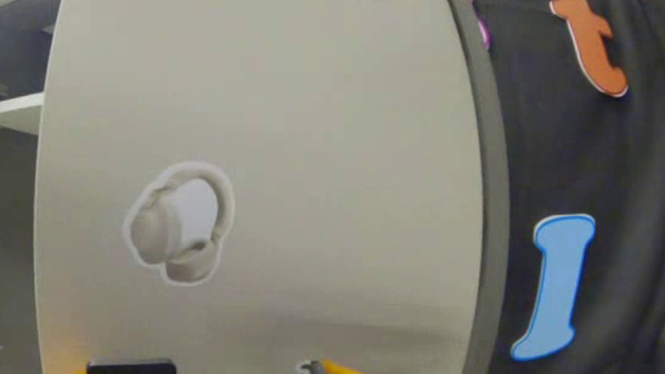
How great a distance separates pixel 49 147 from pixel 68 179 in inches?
0.64

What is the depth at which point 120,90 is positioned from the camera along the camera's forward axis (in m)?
0.128

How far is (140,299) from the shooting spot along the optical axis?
0.123 meters

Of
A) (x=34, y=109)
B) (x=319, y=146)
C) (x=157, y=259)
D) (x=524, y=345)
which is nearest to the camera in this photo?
(x=157, y=259)

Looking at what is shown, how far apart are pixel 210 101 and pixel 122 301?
0.308ft

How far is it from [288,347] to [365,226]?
0.214 ft

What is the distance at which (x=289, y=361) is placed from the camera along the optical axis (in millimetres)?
144

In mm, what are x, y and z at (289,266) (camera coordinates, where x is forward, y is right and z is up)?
(149, -16, -35)

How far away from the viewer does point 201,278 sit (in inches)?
5.26

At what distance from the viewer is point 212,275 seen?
5.34 inches

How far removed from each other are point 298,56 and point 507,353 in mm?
733

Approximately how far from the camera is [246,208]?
14.4cm

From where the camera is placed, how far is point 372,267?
165 mm

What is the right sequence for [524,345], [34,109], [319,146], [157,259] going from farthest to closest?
[524,345]
[34,109]
[319,146]
[157,259]

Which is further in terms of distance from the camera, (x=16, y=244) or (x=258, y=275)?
(x=16, y=244)

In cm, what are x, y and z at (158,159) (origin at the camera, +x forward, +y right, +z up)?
(13.2, -6.3, 1.2)

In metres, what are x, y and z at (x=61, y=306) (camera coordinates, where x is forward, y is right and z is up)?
(0.108, -0.094, -0.050)

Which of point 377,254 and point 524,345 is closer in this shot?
point 377,254

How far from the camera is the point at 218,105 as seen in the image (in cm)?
14.5

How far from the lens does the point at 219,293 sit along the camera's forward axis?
0.136 m

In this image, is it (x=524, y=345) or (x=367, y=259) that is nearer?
(x=367, y=259)

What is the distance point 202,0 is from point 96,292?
5.73 inches
